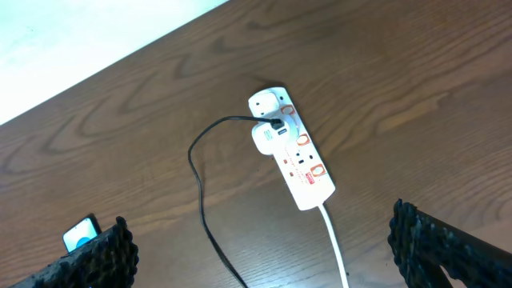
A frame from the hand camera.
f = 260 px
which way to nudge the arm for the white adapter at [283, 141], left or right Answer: For the white adapter at [283, 141], it's right.
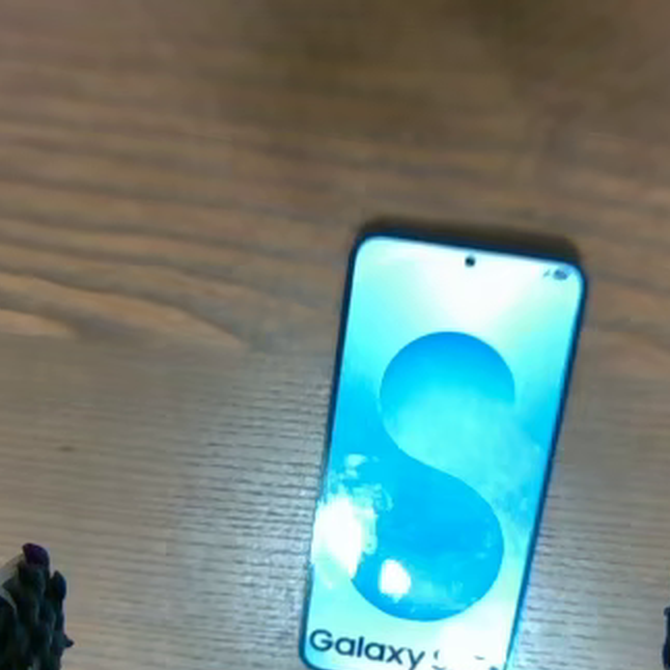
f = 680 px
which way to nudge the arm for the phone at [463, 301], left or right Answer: For the phone at [463, 301], it's right.
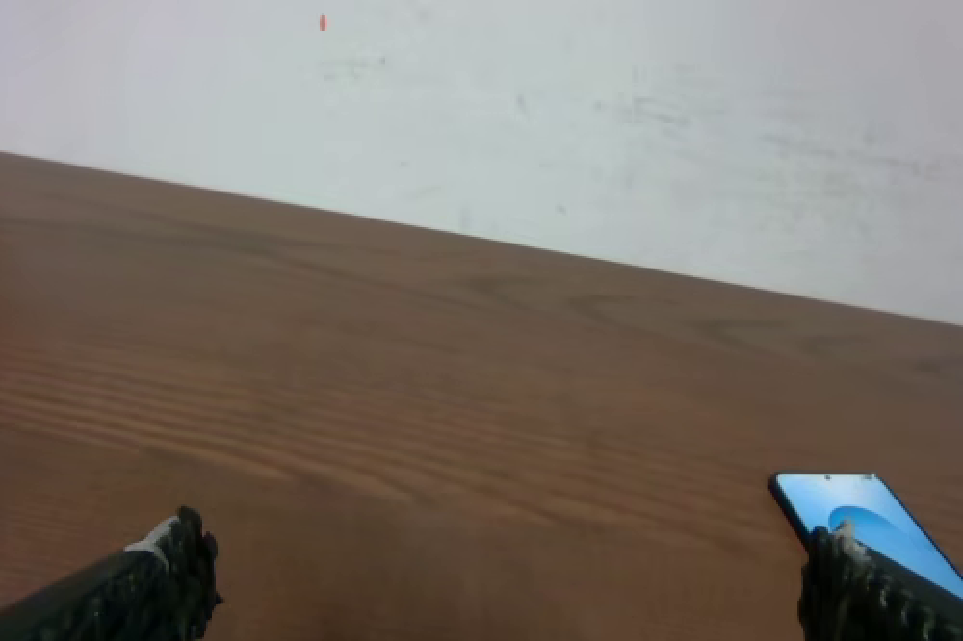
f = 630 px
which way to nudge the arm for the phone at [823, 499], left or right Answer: For the phone at [823, 499], it's right.
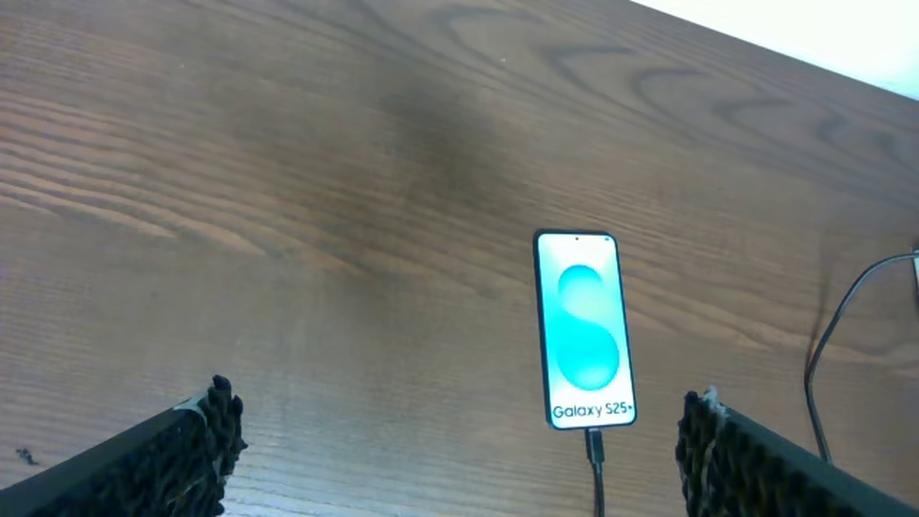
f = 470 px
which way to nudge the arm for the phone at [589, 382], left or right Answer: For the phone at [589, 382], it's right.
